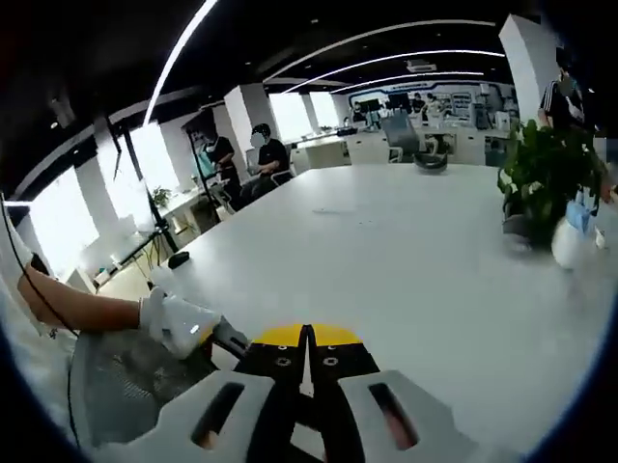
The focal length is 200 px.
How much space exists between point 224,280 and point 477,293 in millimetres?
582

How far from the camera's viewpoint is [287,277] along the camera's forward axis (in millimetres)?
457

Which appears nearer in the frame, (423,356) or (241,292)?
(423,356)

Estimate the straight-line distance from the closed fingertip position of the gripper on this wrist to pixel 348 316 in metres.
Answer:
0.215

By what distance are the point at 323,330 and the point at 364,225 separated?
48.9 cm

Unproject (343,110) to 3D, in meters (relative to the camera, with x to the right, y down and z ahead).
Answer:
(1.116, -3.793, 5.456)

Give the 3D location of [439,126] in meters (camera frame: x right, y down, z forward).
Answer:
(1.783, -1.422, 2.043)

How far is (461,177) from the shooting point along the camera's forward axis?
0.679 metres

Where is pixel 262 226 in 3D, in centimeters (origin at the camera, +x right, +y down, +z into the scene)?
(-17.4, -2.4, 77.1)

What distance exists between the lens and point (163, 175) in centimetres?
385.9

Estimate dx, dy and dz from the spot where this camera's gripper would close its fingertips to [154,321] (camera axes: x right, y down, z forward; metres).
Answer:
(-0.161, 0.032, 0.015)

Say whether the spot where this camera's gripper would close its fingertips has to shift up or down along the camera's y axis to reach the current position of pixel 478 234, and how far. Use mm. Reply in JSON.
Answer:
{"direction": "up", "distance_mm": 49}

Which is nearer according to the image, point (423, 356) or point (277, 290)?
point (423, 356)

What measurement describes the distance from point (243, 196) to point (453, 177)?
2.560 metres

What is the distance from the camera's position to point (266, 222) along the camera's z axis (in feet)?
2.592

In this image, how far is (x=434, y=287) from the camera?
304 millimetres

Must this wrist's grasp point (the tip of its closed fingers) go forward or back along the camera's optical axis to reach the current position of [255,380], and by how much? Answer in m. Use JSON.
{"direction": "back", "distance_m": 0.067}

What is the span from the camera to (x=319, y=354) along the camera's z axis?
0.272 feet

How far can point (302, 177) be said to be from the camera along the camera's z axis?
133.8 centimetres

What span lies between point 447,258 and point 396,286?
0.135 m

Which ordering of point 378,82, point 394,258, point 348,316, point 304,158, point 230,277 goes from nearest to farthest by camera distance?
point 348,316 → point 394,258 → point 230,277 → point 304,158 → point 378,82

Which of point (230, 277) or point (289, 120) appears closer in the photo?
point (230, 277)

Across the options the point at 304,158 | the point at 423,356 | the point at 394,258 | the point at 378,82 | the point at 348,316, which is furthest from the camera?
the point at 378,82

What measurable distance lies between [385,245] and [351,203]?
0.311 m

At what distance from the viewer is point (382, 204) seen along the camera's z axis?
2.152 ft

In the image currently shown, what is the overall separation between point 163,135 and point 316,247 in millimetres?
5302

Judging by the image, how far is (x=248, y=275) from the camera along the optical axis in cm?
50.3
